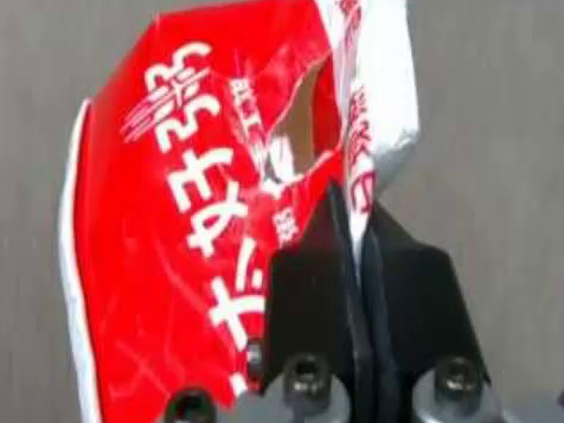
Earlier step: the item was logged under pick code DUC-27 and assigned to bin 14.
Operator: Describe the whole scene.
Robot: A black two-fingered gripper is pinching a crumpled red and white package with white Asian characters printed on it. The package has a ragged hole torn near its top. Behind it is a plain, blurry grey-brown surface.
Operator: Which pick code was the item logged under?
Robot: DUC-27
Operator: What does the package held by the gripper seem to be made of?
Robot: Thin plastic or foil film
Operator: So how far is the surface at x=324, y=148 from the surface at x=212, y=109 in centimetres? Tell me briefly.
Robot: Close to 3.3 cm.
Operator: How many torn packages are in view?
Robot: One
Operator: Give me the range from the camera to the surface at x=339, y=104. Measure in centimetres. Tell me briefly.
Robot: 15.0 cm, roughly.
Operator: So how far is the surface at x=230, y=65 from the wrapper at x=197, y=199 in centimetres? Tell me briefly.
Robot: Close to 3.2 cm.
